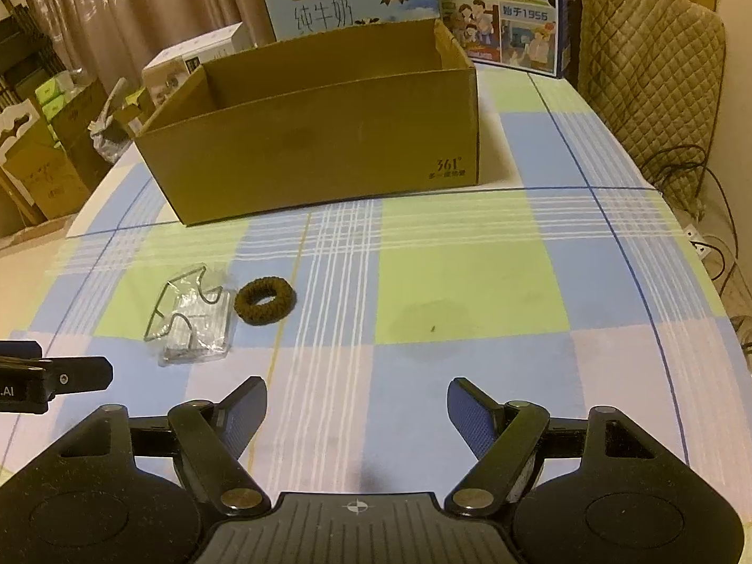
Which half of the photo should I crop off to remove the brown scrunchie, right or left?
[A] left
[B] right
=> A
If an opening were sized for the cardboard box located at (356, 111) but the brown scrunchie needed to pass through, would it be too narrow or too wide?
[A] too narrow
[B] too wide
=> B
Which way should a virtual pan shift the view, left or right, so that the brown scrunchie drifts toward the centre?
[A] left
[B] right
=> A
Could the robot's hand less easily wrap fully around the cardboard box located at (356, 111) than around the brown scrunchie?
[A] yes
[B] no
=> A
